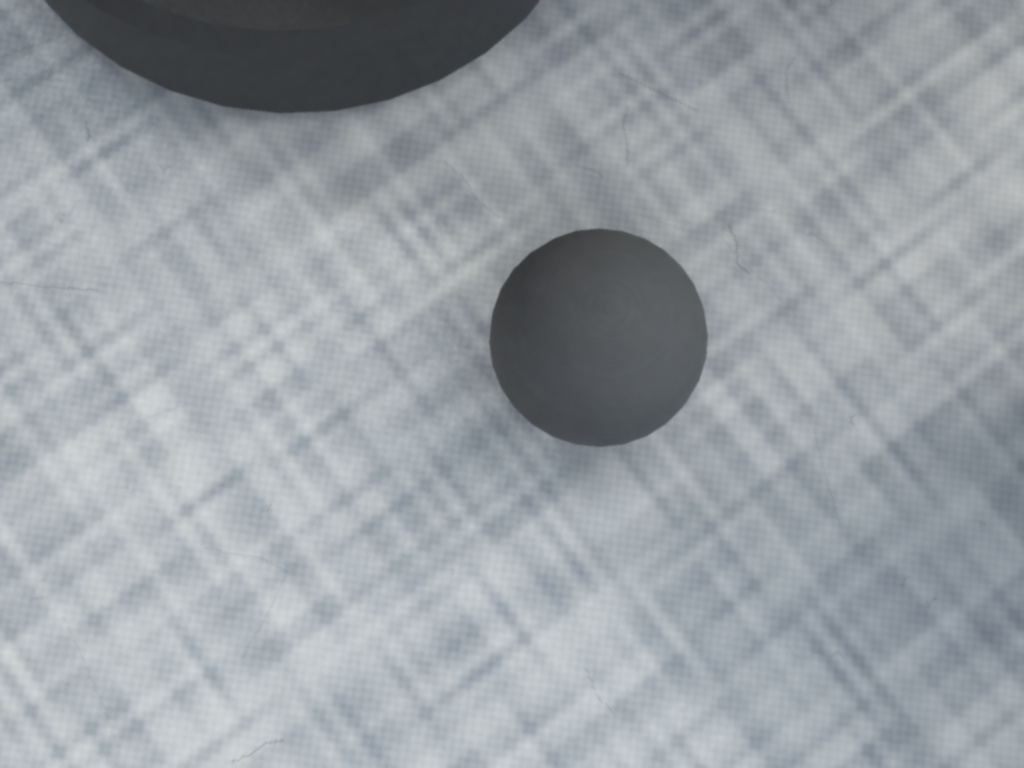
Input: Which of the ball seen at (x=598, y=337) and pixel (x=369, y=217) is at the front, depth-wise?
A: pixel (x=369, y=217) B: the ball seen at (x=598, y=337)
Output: B
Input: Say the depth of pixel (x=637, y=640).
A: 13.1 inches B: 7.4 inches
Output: A
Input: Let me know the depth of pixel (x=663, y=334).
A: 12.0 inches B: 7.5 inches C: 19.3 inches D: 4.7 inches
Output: A
